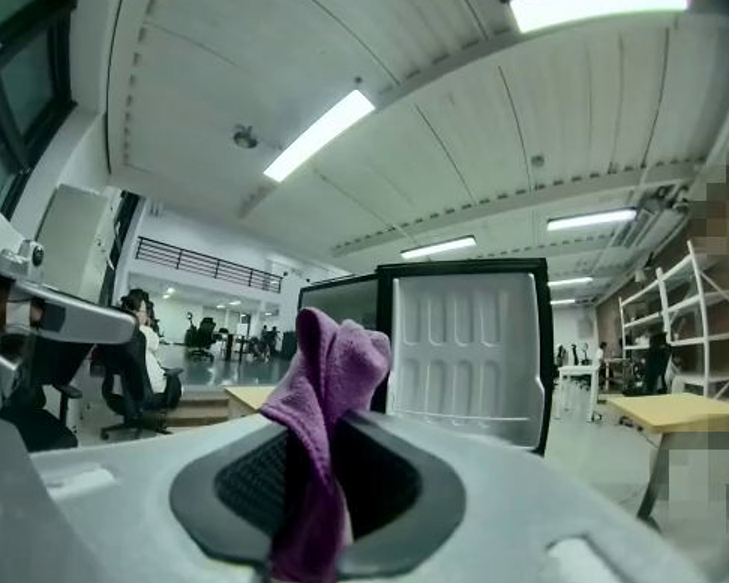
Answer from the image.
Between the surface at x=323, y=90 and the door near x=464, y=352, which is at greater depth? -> The surface at x=323, y=90.
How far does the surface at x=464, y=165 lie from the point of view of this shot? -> 222 cm.
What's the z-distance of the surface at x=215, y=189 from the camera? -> 246 cm.
